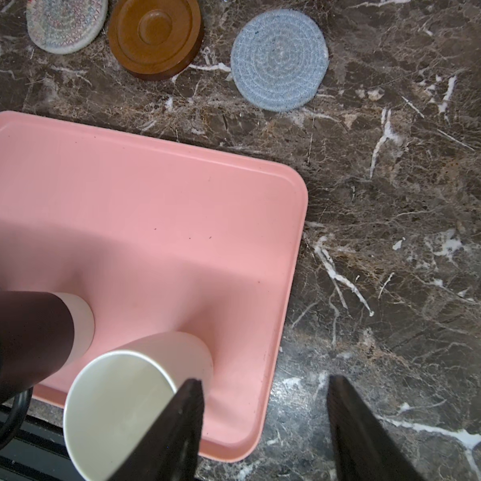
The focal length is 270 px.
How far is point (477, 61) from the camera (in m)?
0.272
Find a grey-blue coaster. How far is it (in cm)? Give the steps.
Position in the image: (280, 49)
Endpoints: (235, 39), (322, 79)
Size in pixels = √((322 - 235)² + (79 - 39)²) = 96 px
Actual size ≈ 10.4 cm
Distance from the camera = focal length × actual size / size in pixels = 270 × 10.4 / 96 = 29.2 cm
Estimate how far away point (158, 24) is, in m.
0.307
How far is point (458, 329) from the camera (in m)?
0.250
